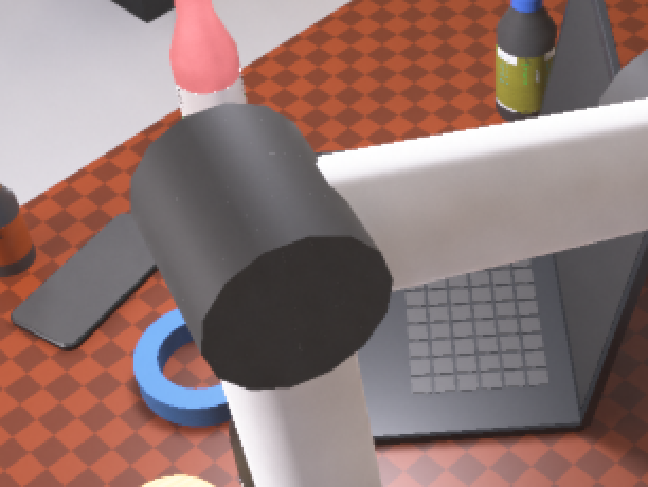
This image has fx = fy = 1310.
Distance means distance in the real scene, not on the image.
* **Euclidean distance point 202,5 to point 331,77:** 0.26m
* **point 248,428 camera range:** 0.59m
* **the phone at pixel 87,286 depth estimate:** 1.18m
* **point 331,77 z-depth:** 1.37m
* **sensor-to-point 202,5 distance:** 1.14m
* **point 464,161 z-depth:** 0.55m
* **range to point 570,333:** 1.06m
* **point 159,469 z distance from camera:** 1.04m
